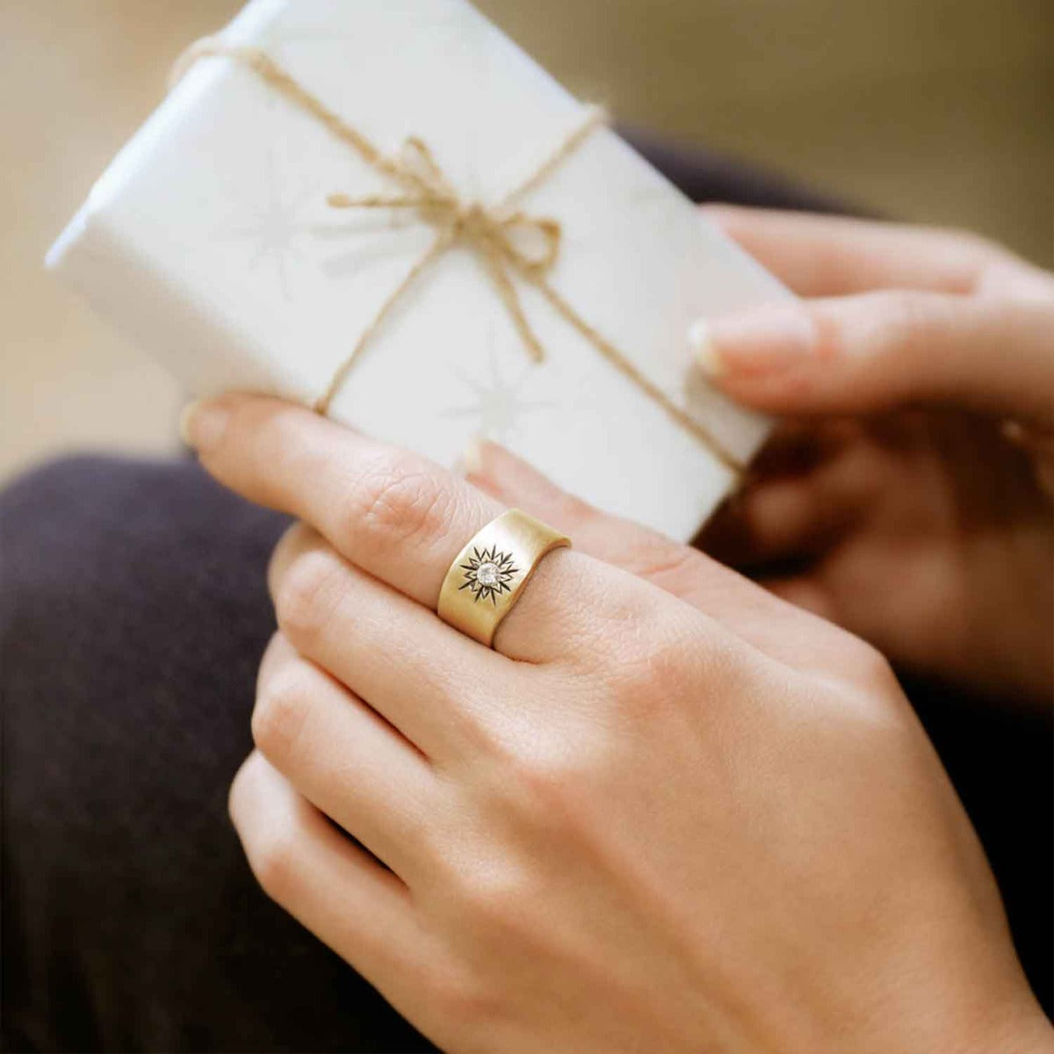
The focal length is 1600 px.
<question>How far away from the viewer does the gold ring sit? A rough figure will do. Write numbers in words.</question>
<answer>Two hundred thirty-six millimetres</answer>
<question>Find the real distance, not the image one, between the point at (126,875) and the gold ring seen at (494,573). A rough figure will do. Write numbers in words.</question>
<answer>One hundred six millimetres</answer>
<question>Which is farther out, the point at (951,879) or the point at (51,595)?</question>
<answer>The point at (51,595)</answer>
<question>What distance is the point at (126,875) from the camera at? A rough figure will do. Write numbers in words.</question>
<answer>Two hundred ninety-four millimetres</answer>
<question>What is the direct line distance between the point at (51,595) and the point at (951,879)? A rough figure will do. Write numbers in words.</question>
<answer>One hundred seventy-seven millimetres</answer>
